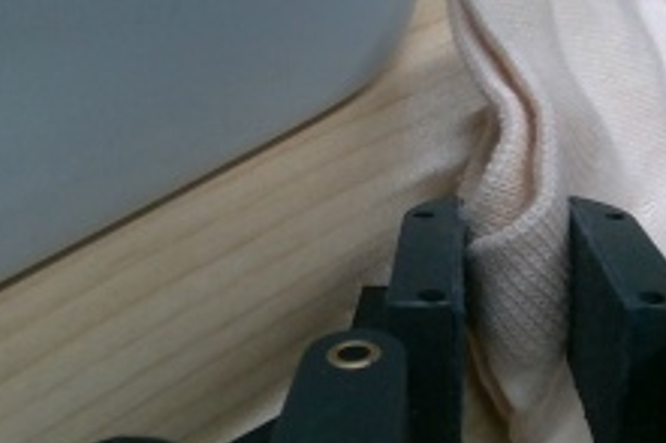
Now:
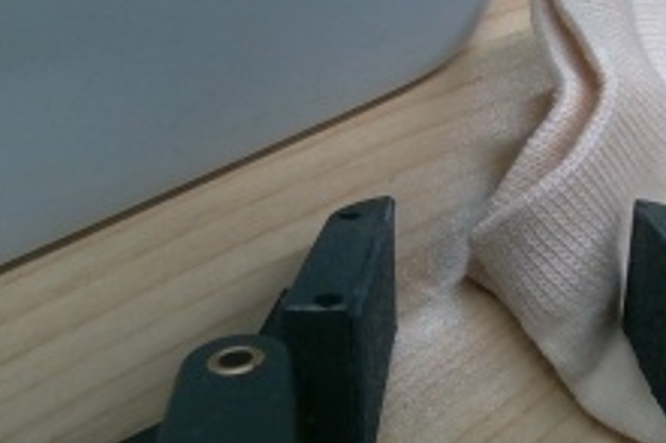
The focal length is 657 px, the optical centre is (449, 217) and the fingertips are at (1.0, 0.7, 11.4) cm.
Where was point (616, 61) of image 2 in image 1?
[546, 86]
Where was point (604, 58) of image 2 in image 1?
[534, 84]
